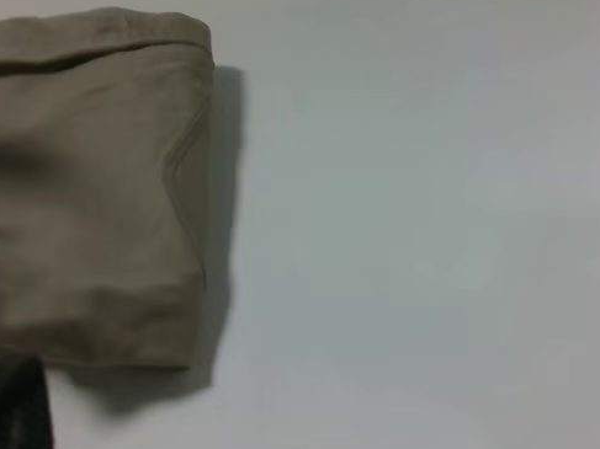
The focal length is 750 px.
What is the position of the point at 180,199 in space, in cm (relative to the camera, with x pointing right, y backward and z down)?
(-7.2, -45.4, -1.5)

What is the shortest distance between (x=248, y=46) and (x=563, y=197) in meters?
0.268

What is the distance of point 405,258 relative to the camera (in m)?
0.467

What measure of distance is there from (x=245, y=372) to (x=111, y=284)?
8.7 centimetres

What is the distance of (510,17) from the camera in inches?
24.96

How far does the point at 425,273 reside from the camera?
0.461 m

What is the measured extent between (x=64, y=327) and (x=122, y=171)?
11.7 centimetres

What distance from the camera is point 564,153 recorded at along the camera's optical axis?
533 millimetres

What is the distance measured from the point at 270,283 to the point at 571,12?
0.382 meters

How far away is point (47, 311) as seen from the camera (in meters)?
0.364

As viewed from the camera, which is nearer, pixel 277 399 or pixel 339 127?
pixel 277 399

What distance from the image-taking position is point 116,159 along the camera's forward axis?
0.459 meters

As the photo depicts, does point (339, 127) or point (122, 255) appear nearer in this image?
point (122, 255)

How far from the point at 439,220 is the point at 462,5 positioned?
24.7 centimetres

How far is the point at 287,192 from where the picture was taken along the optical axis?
1.638ft

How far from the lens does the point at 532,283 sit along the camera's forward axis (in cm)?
45.9

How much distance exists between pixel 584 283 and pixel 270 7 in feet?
1.118

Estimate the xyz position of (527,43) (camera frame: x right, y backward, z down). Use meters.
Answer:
(0.187, -0.612, -0.149)

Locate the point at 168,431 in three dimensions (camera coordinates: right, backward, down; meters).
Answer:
(-0.068, -0.392, 0.106)

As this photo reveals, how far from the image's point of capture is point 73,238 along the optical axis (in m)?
0.409

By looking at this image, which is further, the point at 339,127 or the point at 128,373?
the point at 339,127
